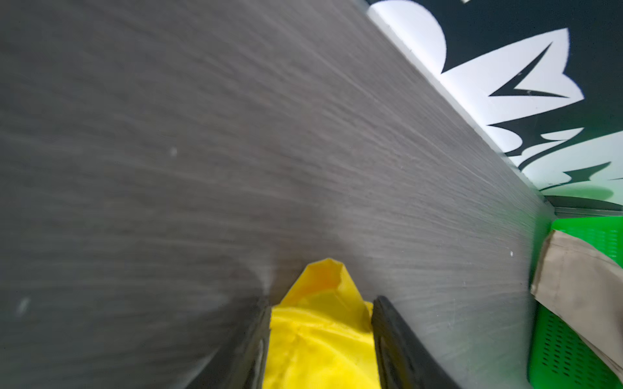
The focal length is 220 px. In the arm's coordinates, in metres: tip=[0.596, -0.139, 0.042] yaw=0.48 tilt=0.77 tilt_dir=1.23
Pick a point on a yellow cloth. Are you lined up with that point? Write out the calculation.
Yellow cloth: pixel (321, 345)
Where the gripper would land if it went straight down: (310, 307)
Gap right in the picture ≈ 0.006 m
Gap up in the picture ≈ -0.018 m
Picture right, in the arm's axes = (cos(yaw), sin(yaw)) = (cos(0.48), sin(0.48)) = (0.887, 0.462)
Picture up, in the arm's axes = (-sin(yaw), cos(yaw)) = (-0.462, 0.887)
Move = gap right × picture right + gap up × picture up = 0.006 × (0.887, 0.462) + (-0.018) × (-0.462, 0.887) = (0.014, -0.013) m
Target = tip + move = (0.596, -0.139) + (0.014, -0.013) = (0.610, -0.152) m
Distance to move = √(0.014² + (-0.013)²) = 0.019 m
Lined up (within 0.02 m)? 0.019 < 0.02, so yes
